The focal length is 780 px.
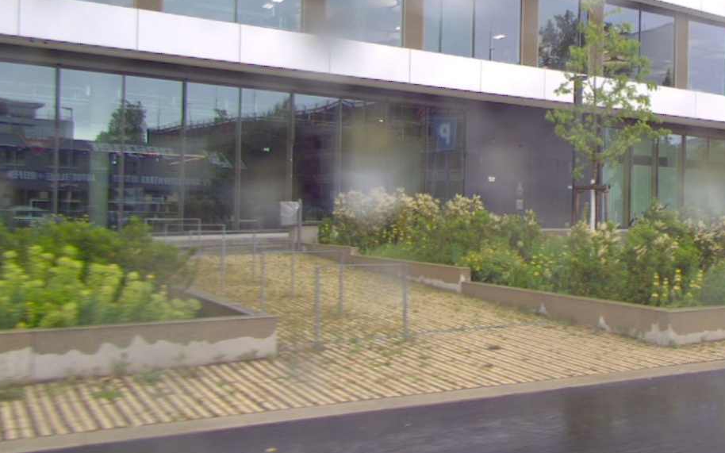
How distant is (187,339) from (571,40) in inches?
347

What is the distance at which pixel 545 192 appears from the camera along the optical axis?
2952 centimetres

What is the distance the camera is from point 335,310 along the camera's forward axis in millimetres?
9804

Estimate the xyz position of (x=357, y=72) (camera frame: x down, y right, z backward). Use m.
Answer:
(-4.65, -0.11, -24.82)

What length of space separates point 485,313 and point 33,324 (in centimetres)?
504

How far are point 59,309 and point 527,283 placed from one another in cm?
589

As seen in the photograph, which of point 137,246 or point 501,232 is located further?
point 501,232

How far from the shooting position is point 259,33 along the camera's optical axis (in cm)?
2319

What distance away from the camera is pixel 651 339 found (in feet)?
26.5

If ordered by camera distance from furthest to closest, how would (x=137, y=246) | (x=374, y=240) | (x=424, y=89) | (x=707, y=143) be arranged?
(x=707, y=143) → (x=424, y=89) → (x=374, y=240) → (x=137, y=246)

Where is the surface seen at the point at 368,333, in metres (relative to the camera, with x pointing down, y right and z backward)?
(1.09, 0.09, -8.39)

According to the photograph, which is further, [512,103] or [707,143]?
[707,143]

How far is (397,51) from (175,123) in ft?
22.9

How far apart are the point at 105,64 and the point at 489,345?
17.9 meters

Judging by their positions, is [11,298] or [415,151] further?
[415,151]

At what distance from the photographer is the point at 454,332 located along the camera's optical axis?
8426 mm

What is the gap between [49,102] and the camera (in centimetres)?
2220

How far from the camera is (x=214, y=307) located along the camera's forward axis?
851 cm

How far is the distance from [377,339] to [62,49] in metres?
17.4

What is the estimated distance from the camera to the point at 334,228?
17.0 m

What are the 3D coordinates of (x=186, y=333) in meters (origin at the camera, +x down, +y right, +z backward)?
(0.91, -1.52, -7.30)

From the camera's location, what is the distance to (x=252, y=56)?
910 inches

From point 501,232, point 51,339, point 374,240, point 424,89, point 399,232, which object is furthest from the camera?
point 424,89
